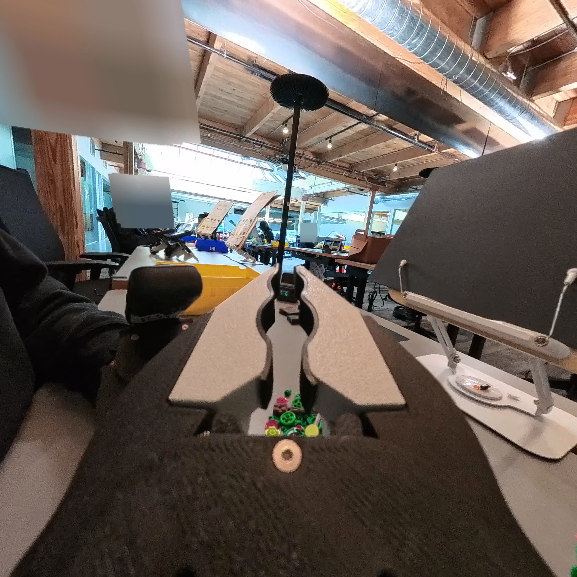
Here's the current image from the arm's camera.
The distance between the lens and the white stand near (499, 406) is 1.2ft.
Seen from the camera, the surface at (50, 147) lies at a depth of 4.7ft.
The additional distance from the camera to the surface at (238, 89), beyond the surface at (379, 108), is 5.5ft.
The z-distance from the camera to the surface at (291, 41) is 7.0ft.
